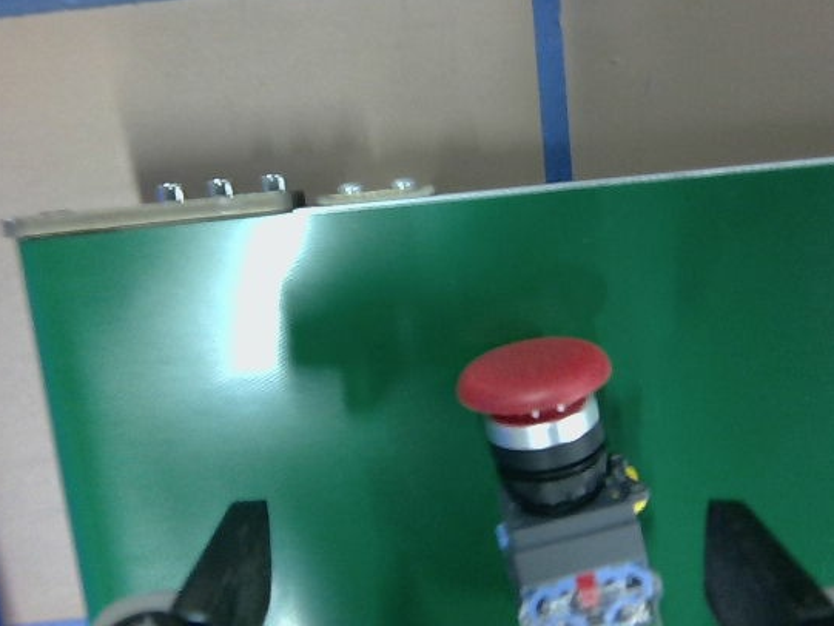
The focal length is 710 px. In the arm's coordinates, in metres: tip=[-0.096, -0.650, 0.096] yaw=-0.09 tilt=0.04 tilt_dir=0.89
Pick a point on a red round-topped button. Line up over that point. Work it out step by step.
Red round-topped button: pixel (555, 455)
Spot straight below the gripper: (481, 450)
Error right in the picture ≈ 0.019 m
Error up in the picture ≈ 0.003 m
Picture right, in the arm's axes = (cos(yaw), sin(yaw)) = (cos(-0.09), sin(-0.09)) = (0.996, -0.090)
Picture up, in the arm's axes = (-sin(yaw), cos(yaw)) = (0.090, 0.996)
Move = error right × picture right + error up × picture up = 0.019 × (0.996, -0.090) + 0.003 × (0.090, 0.996) = (0.019, 0.001) m
New position = tip + move = (-0.096, -0.650) + (0.019, 0.001) = (-0.077, -0.649) m
Distance to move = √(0.019² + 0.001²) = 0.019 m
Lined up before the move (within 0.02 m)? 0.019 < 0.02, so yes
